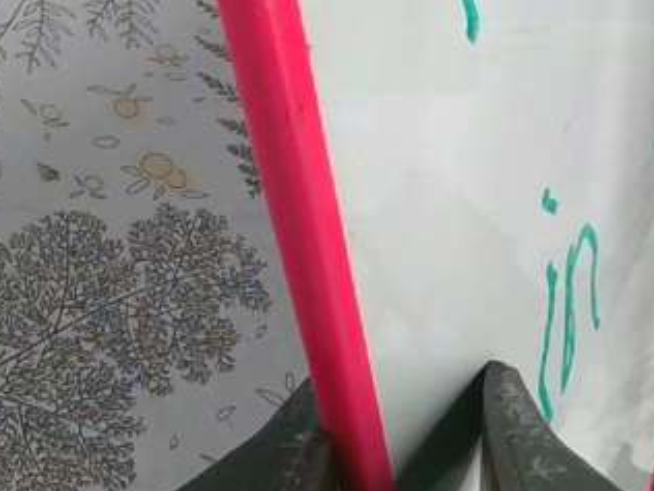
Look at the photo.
A string stretched from the spot at x=526, y=96 to the spot at x=522, y=467 would measure 6.2 centimetres.
As for the spot at x=195, y=485 and the spot at x=640, y=295, the farther away is the spot at x=640, y=295.
When the spot at x=522, y=467 and the spot at x=526, y=96 are compared by distance to the camera, the closer is the spot at x=522, y=467.
The picture puts the spot at x=249, y=206 at a depth of 32.3 centimetres.
The distance from the spot at x=592, y=431 to the spot at x=195, y=485 is 14.5 centimetres.
Taking depth into account, the spot at x=640, y=295 and the spot at x=249, y=206 are 14.5 centimetres apart.
In this image, the depth of the spot at x=147, y=320 is roughly 28.2 centimetres.
From the viewpoint of this photo, the spot at x=592, y=431 is 21.4 centimetres away.
